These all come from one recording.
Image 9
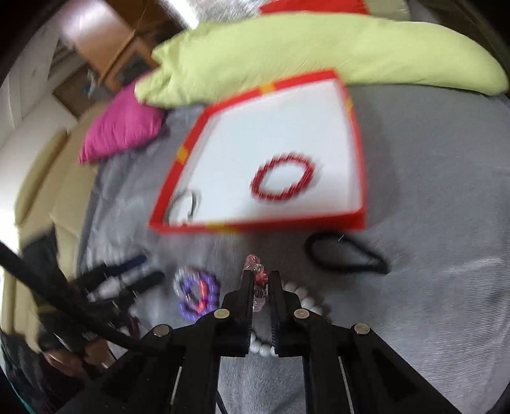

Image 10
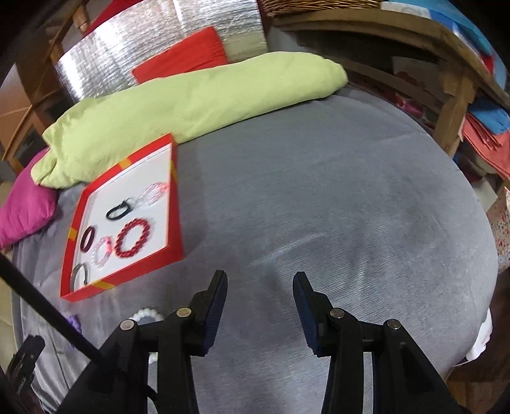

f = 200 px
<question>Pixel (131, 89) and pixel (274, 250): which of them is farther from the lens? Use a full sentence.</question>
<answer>Between pixel (131, 89) and pixel (274, 250), the greater distance from the camera belongs to pixel (131, 89).</answer>
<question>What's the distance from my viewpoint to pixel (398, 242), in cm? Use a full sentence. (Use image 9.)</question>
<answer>Pixel (398, 242) sits 11.9cm from the camera.</answer>
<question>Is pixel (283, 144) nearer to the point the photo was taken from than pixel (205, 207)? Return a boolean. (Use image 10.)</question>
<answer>false</answer>
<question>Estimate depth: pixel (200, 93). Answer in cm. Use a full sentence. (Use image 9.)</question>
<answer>The camera is separated from pixel (200, 93) by 32.8cm.</answer>
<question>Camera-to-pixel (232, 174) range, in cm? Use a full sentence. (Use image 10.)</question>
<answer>The camera sees pixel (232, 174) at a depth of 26.2cm.</answer>
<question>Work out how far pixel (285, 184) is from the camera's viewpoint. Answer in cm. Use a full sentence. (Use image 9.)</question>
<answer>From the lens, pixel (285, 184) is about 18.7cm away.</answer>
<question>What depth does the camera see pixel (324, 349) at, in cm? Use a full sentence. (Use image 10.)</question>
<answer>The camera is separated from pixel (324, 349) by 6.5cm.</answer>
